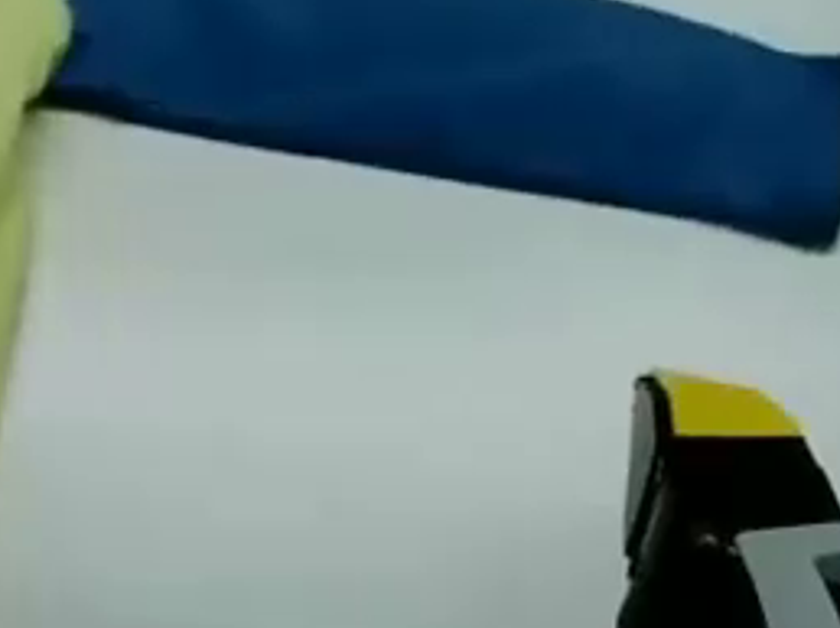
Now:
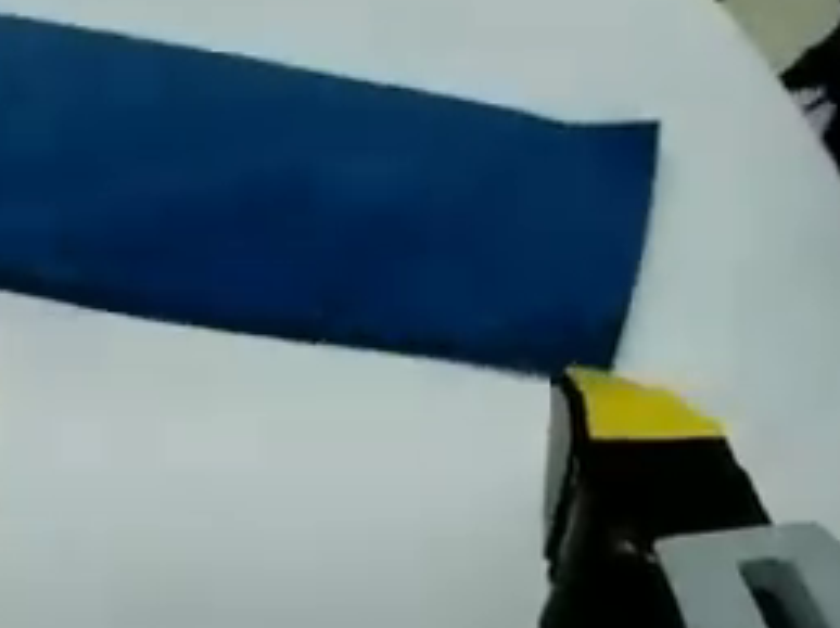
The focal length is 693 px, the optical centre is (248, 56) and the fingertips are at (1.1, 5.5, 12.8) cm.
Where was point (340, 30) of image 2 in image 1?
out of view
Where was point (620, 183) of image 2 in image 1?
[827, 103]
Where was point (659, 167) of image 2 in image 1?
out of view
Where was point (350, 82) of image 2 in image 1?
out of view
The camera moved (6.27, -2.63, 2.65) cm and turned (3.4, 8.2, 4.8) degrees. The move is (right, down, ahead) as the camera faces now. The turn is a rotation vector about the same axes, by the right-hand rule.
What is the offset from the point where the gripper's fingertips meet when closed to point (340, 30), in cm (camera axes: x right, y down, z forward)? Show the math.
In image 1: out of view, so can't triangulate
Depth ~ 26.8 cm
Right of the camera = (x - centre x) * depth / focal length = (340 - 248) * 26.8 / 693 = 3.6 cm
Down from the camera = (y - centre y) * depth / focal length = (30 - 56) * 26.8 / 693 = -1.0 cm
From the fingertips = (right, down, depth) - fingertips = (3.6, -1.0, 26.8) - (1.1, 5.5, 12.8) = (2.5, -6.5, 14.0) cm
Between the fingers? no
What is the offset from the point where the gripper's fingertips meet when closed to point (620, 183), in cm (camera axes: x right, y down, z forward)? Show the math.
In image 1: (827, 103)
Lens distortion: too large to triangulate
Depth ~ 18.3 cm
Right of the camera ~ 11.1 cm
Down from the camera ~ 3.8 cm
From the fingertips = (right, down, depth) - fingertips = (11.1, 3.8, 18.3) - (1.1, 5.5, 12.8) = (10.0, -1.7, 5.5) cm
Between the fingers? no
